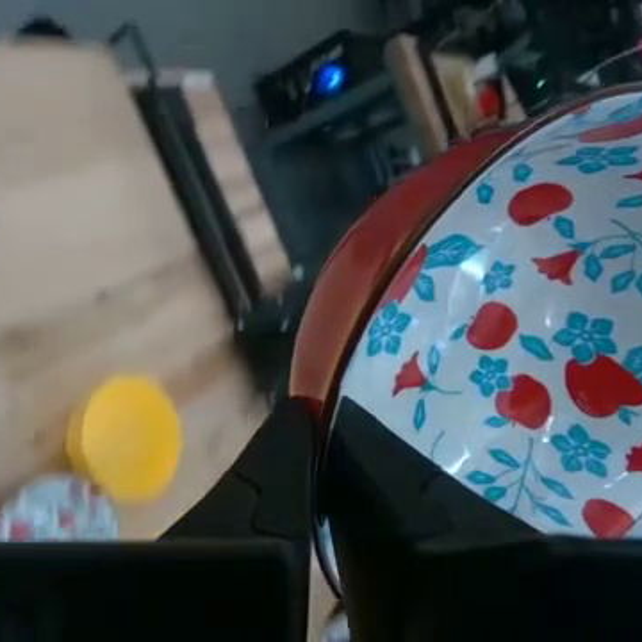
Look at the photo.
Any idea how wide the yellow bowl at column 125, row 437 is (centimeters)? roughly 11.0 cm
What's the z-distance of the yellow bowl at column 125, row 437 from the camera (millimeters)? roughly 557 mm
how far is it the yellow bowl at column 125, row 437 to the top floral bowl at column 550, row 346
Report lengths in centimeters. roughly 46.4 cm
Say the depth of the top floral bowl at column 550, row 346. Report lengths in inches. roughly 6.2 in
